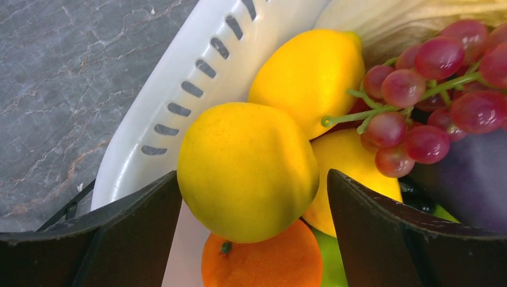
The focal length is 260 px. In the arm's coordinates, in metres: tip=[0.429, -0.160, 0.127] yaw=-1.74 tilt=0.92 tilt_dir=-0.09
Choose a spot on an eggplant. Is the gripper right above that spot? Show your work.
Eggplant: at (463, 182)
Spot straight below the gripper: (254, 176)
Offset right in the image ≈ 0.114 m
Offset up in the image ≈ -0.003 m
Image right, in the arm's axes = (cos(yaw), sin(yaw)) = (cos(-1.74), sin(-1.74)) = (-0.168, -0.986)
Image up, in the arm's axes = (-sin(yaw), cos(yaw)) = (0.986, -0.168)
Move = offset right × image right + offset up × image up = 0.114 × (-0.168, -0.986) + (-0.003) × (0.986, -0.168) = (-0.022, -0.112) m
Goal = tip + move = (0.429, -0.160) + (-0.022, -0.112) = (0.407, -0.272) m
Distance to move = √((-0.022)² + (-0.112)²) = 0.114 m
Lined up (within 0.02 m)? 0.114 ≥ 0.02, so no
